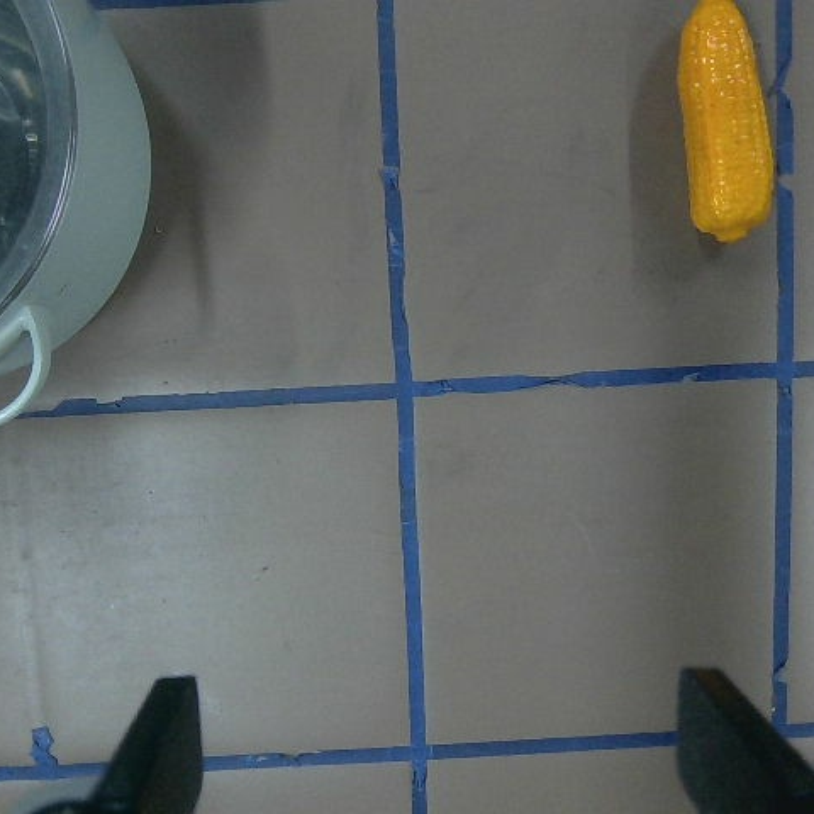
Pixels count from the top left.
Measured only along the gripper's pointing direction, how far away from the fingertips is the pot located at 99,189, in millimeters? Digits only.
218

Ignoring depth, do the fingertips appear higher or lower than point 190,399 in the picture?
lower

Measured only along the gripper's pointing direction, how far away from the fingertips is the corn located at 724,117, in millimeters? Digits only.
288

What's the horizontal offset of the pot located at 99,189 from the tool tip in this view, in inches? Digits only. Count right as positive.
-5.6

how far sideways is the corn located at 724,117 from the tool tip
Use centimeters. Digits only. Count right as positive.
17.9

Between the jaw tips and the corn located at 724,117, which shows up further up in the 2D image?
the corn located at 724,117

